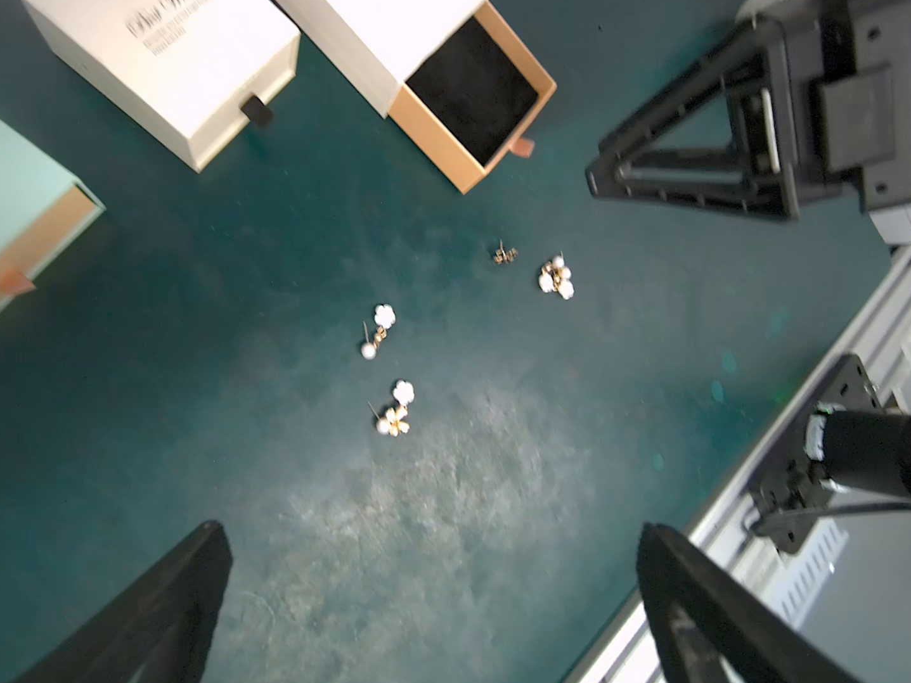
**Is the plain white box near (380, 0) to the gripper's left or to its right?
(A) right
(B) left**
B

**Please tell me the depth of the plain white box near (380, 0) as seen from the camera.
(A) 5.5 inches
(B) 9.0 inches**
B

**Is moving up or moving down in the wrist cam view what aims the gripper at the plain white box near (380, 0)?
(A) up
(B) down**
A

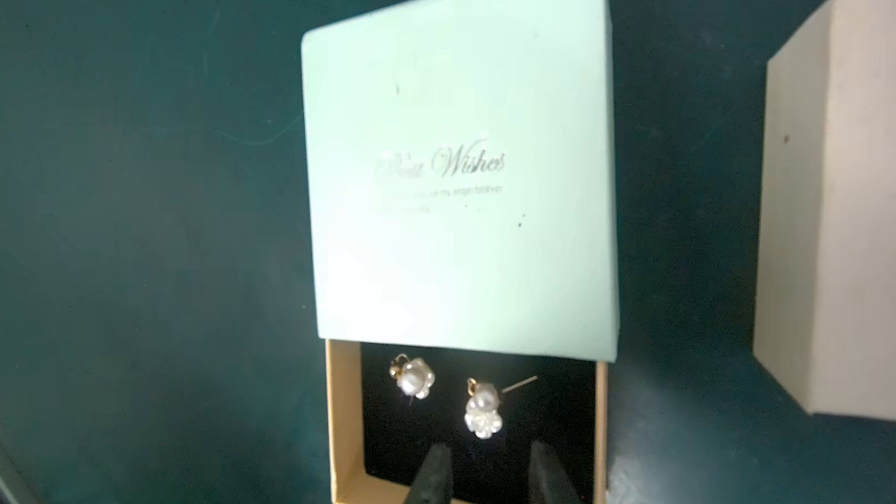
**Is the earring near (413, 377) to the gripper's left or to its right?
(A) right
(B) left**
B

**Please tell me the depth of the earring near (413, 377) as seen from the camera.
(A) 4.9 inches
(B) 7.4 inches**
A

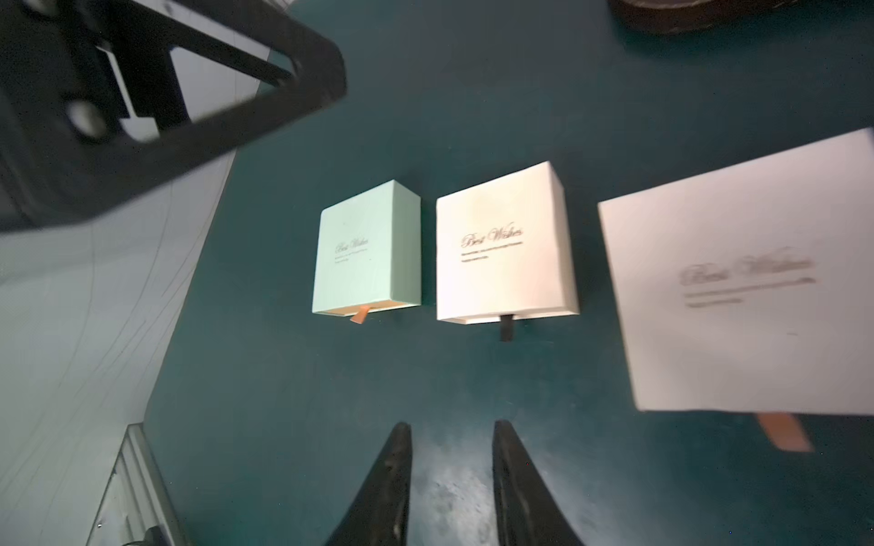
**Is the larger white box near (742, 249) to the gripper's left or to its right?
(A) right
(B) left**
A

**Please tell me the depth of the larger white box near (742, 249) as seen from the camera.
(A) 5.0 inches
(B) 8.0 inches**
A

